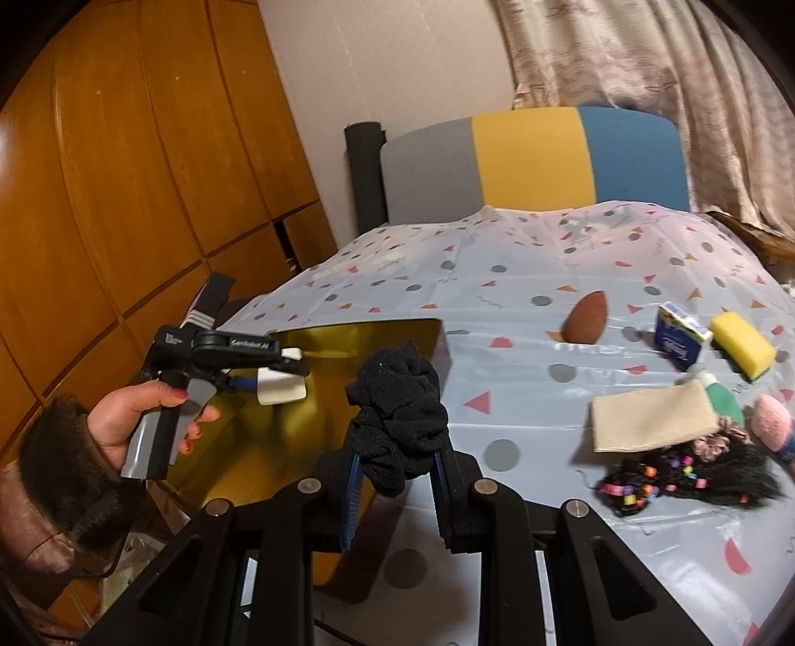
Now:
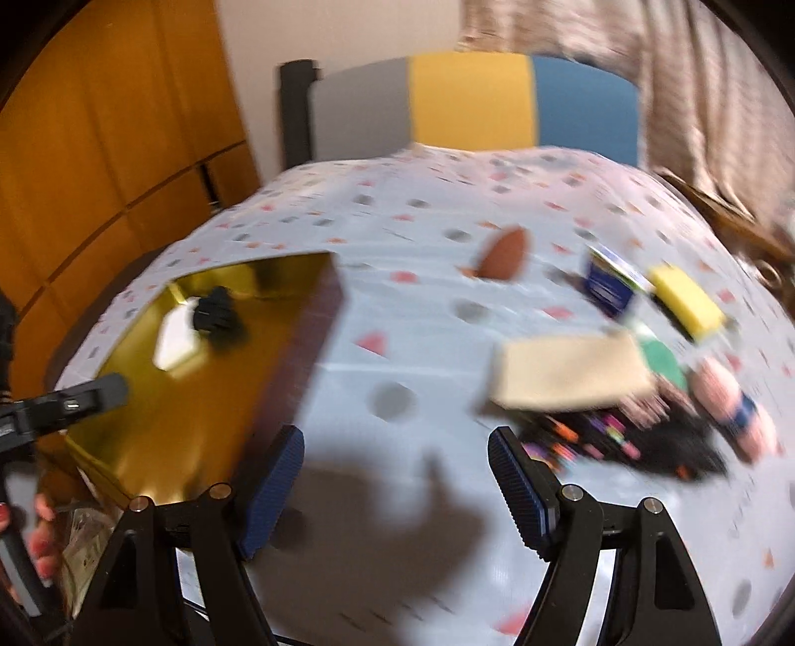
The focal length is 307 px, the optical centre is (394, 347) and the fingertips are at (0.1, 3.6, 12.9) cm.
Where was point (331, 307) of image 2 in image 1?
[443, 371]
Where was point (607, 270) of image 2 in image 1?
[675, 325]
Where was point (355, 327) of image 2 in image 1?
[463, 390]
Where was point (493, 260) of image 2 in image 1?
[576, 323]
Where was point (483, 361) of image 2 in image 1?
[580, 417]
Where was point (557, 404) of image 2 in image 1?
[642, 448]
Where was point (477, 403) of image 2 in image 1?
[577, 454]
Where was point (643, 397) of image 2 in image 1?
[708, 434]
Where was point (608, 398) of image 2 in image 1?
[682, 438]
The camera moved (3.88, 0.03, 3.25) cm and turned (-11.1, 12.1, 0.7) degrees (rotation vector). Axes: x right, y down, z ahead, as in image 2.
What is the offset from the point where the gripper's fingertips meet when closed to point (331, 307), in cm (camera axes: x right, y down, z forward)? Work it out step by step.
Match in image 1: (443, 371)
Lens distortion: small
Without the rotation = (443, 371) rotated by (11.1, -12.1, -0.7) degrees = (378, 311)
Parallax in x = 378 - 331 = 47 px
Pixels from centre = 378 - 394 = -16 px
Depth = (focal length * move right - pixels from centre * move ahead) / parallax = (307 * 3.88 - (-16) * 3.25) / 47 = (1191.16 - (-52)) / 47 = 1243.16 / 47 = 26.5 cm
Right of the camera ~ -5.6 cm
Down from the camera ~ -3.5 cm
Offset = (right, down, depth) - fingertips = (-5.6, -3.5, 26.5) - (0.1, 3.6, 12.9) = (-5.7, -7.1, 13.6) cm
Is that point where the fingertips would close? no
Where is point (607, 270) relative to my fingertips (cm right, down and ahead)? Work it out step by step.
Match in image 1: (675, 325)
Lens distortion: too large to triangulate
Depth by eye ~ 24.0 cm
Right of the camera ~ 20.8 cm
Down from the camera ~ -7.5 cm
Offset = (right, down, depth) - fingertips = (20.8, -7.5, 24.0) - (0.1, 3.6, 12.9) = (20.7, -11.1, 11.1) cm
Is that point where the fingertips would close? no
